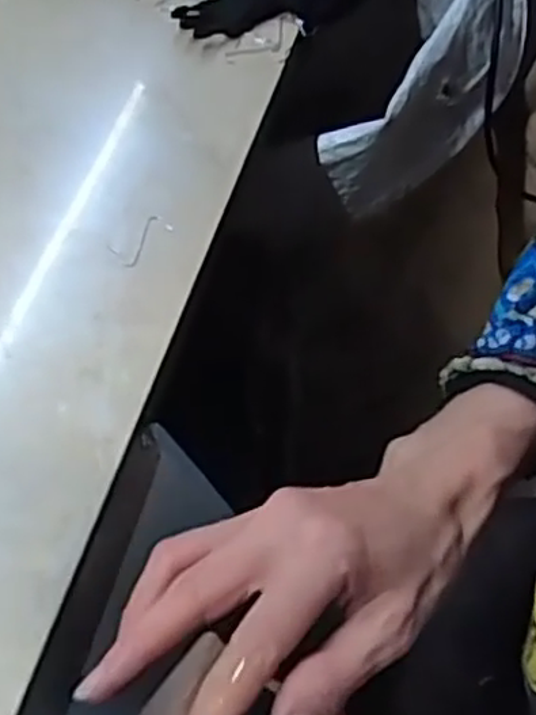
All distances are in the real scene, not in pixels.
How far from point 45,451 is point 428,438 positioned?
0.538 ft

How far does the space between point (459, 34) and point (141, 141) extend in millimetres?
230

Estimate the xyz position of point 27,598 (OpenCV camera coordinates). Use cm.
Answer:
(-9.5, 9.5, 33.3)

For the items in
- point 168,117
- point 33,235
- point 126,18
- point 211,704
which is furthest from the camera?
point 126,18

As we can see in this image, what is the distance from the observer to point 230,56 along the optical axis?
521mm

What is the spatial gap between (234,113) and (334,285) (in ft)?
0.83

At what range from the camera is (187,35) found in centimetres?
51.8

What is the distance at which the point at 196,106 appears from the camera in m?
0.50

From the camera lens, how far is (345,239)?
0.66m

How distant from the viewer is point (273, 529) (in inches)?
11.97

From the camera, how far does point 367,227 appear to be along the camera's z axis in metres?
0.65

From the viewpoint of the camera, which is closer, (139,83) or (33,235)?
(33,235)

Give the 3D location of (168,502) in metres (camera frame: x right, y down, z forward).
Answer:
(-0.045, 0.066, 0.386)

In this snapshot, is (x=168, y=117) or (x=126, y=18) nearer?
(x=168, y=117)

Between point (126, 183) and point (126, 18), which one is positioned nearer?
point (126, 183)

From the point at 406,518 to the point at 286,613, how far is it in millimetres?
59

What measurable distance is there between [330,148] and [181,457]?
263 mm

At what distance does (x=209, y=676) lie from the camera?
28.1 centimetres

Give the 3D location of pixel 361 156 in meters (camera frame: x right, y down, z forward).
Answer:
(0.061, -0.131, 0.561)

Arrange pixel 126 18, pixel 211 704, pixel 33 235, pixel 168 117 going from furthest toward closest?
pixel 126 18
pixel 168 117
pixel 33 235
pixel 211 704

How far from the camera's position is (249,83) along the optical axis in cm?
51.1

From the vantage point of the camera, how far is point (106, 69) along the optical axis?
1.670ft

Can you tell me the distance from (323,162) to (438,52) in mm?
102
